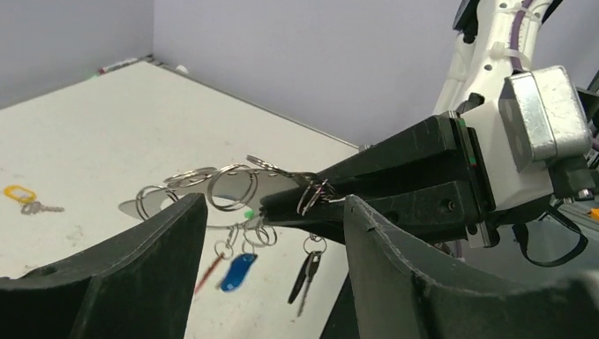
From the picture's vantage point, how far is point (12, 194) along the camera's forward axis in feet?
1.78

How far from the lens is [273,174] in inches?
7.79

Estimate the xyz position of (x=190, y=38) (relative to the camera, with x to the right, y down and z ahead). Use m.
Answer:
(-0.293, -0.350, 1.000)

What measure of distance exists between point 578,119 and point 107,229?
0.55 meters

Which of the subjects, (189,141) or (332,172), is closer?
(332,172)

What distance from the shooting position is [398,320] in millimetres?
76

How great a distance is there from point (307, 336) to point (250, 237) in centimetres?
17.2

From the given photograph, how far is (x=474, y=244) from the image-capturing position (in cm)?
21.1

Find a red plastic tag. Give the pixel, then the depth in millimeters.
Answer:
[211,270], 523 millimeters

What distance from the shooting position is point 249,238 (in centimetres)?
58.4

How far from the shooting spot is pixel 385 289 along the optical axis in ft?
0.28

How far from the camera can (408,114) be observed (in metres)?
0.86

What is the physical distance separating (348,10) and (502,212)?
695 mm

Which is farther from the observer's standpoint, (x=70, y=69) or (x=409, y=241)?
(x=70, y=69)

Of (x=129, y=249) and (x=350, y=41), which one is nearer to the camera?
(x=129, y=249)

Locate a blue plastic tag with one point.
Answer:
(239, 270)

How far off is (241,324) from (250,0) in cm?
71.9

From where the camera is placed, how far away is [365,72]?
855 millimetres

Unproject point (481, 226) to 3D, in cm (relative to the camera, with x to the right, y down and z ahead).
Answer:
(9.8, 3.1, 20.9)
